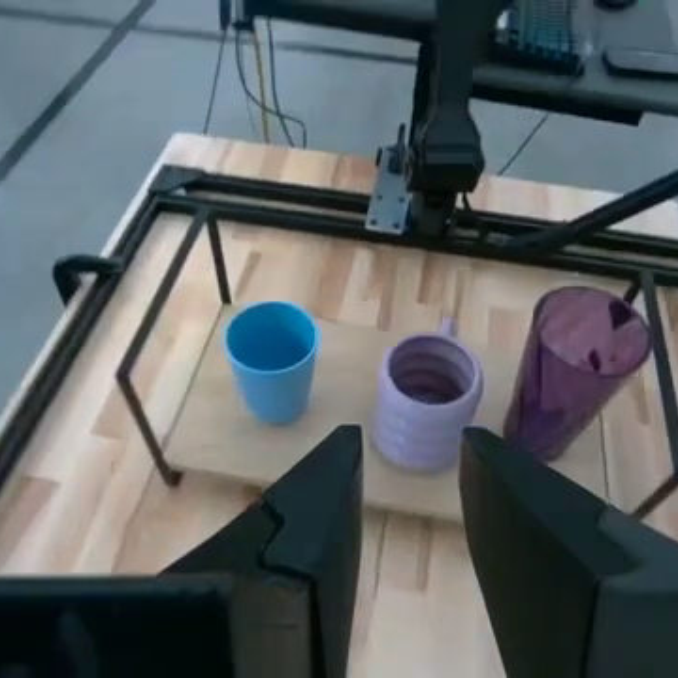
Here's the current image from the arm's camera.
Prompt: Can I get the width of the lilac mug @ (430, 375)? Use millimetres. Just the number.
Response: 80

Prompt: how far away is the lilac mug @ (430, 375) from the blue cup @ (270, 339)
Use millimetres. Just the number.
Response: 152

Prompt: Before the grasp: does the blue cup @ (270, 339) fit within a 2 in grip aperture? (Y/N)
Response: N.

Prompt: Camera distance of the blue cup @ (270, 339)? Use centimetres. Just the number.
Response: 57.1

